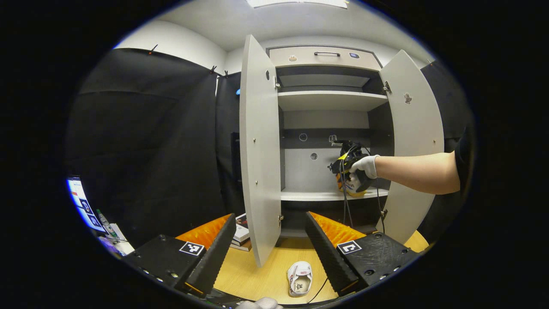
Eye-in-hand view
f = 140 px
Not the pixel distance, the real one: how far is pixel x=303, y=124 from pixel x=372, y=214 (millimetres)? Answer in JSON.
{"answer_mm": 628}
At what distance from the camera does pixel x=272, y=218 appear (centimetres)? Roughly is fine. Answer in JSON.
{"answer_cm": 39}
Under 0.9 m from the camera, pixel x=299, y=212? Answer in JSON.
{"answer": true}
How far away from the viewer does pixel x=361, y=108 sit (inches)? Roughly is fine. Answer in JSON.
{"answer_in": 22}
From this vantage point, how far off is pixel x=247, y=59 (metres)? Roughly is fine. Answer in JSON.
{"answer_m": 0.22}
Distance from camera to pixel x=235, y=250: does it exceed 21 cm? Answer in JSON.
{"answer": true}
